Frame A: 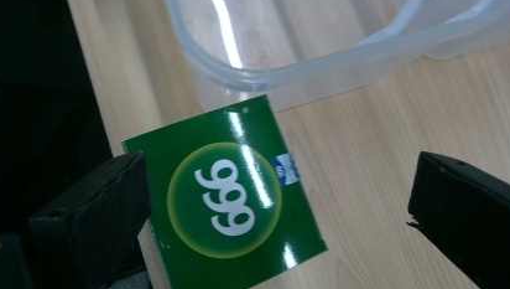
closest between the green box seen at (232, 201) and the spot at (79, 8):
The green box seen at (232, 201)
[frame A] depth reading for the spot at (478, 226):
6.6 centimeters
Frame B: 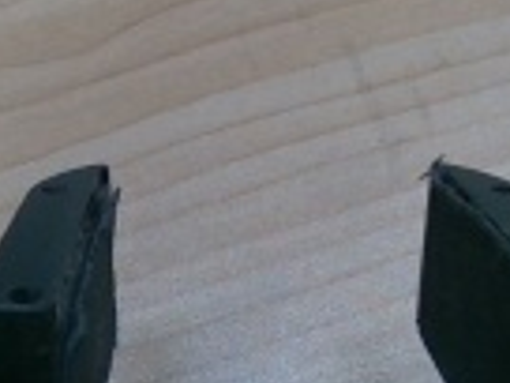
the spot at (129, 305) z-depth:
13.6 centimeters
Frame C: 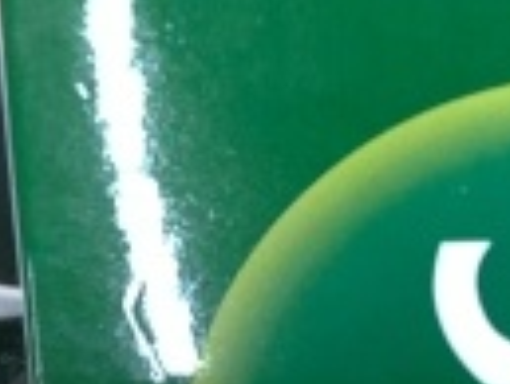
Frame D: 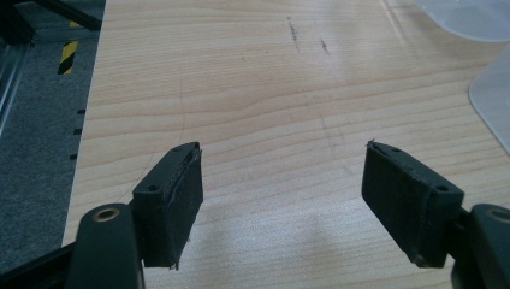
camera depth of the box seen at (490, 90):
16.7 centimeters
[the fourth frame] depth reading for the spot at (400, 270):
12.3 centimeters
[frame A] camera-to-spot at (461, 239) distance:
7.1 centimeters
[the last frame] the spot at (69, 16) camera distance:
107.8 centimeters
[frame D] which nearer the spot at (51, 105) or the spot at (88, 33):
The spot at (51, 105)
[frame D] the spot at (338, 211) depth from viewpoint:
13.7 centimeters
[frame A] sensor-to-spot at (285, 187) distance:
13.3 centimeters
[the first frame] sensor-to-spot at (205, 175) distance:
12.7 centimeters
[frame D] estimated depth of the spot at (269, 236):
13.1 centimeters
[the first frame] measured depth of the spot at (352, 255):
21.3 centimeters
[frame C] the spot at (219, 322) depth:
6.3 centimeters
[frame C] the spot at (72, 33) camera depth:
6.4 centimeters
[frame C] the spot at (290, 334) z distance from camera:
6.2 centimeters
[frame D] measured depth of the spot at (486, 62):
19.3 centimeters
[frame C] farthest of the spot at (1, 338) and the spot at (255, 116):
The spot at (1, 338)
